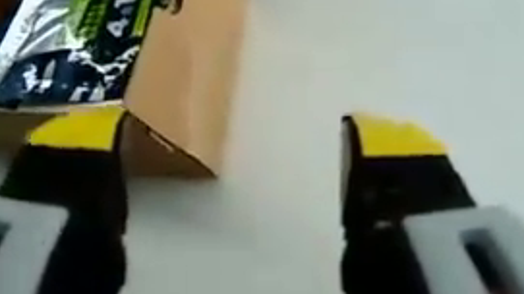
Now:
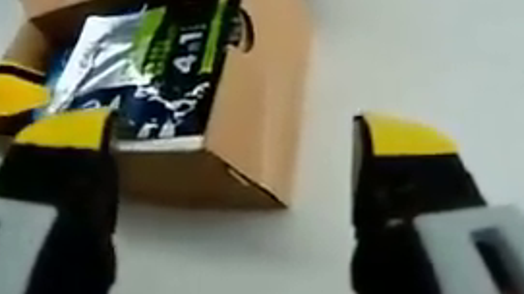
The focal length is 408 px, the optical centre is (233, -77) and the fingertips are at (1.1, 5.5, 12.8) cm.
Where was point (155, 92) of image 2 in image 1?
[88, 56]
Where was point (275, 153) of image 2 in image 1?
[203, 120]
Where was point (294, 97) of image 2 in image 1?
[227, 65]
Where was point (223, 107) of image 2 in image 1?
[145, 69]
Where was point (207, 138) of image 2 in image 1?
[128, 100]
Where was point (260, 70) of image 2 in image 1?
[186, 34]
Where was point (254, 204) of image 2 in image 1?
[183, 172]
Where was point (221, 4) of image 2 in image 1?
out of view
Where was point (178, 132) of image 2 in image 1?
[107, 96]
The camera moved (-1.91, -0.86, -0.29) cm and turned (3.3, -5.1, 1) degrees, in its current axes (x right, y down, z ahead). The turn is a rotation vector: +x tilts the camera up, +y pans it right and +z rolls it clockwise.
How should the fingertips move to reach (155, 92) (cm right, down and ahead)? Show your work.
Same point in image 1: (88, 56)
Lens distortion: too large to triangulate
Depth by eye ≈ 23.8 cm
Right of the camera ≈ -4.9 cm
Down from the camera ≈ 10.6 cm
Offset = (right, down, depth) − fingertips = (-4.9, 10.6, 23.8) − (1.1, 5.5, 12.8) = (-6.0, 5.1, 11.0) cm
Would closing now pinch that exact spot? no
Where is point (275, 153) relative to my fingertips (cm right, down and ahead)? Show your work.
Same point in image 1: (203, 120)
Lens distortion: too large to triangulate
Depth by eye ≈ 20.5 cm
Right of the camera ≈ 2.4 cm
Down from the camera ≈ 13.1 cm
Offset = (right, down, depth) − fingertips = (2.4, 13.1, 20.5) − (1.1, 5.5, 12.8) = (1.3, 7.6, 7.7) cm
Would closing now pinch that exact spot? no
